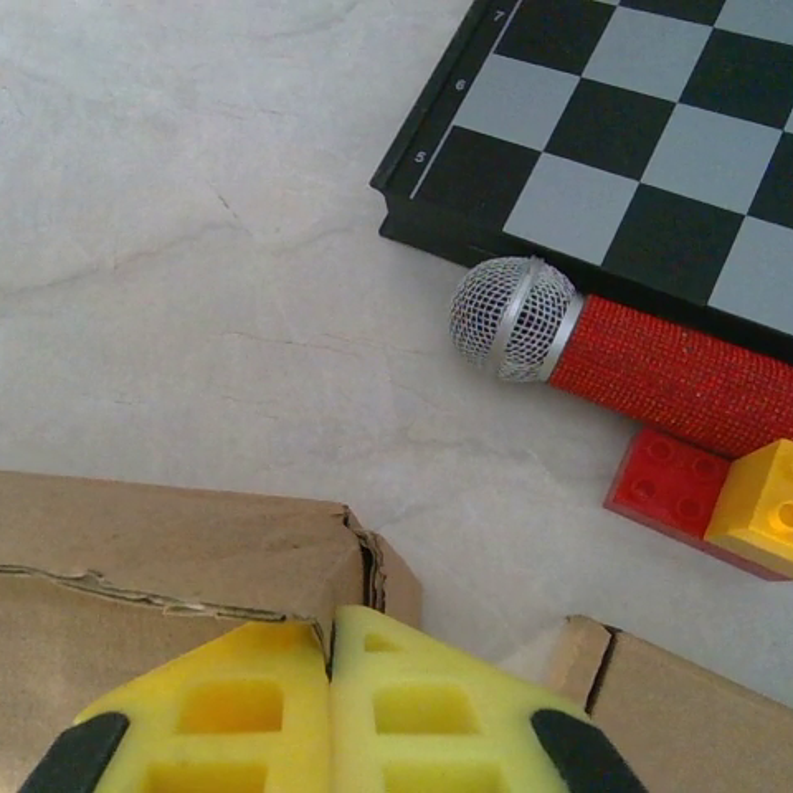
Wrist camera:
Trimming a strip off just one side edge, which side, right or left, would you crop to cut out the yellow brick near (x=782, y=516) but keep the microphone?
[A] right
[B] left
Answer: [A] right
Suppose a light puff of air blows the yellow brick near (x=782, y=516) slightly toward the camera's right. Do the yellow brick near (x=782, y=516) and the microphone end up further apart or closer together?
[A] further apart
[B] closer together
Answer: [A] further apart
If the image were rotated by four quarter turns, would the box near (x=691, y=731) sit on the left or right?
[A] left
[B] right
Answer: [B] right
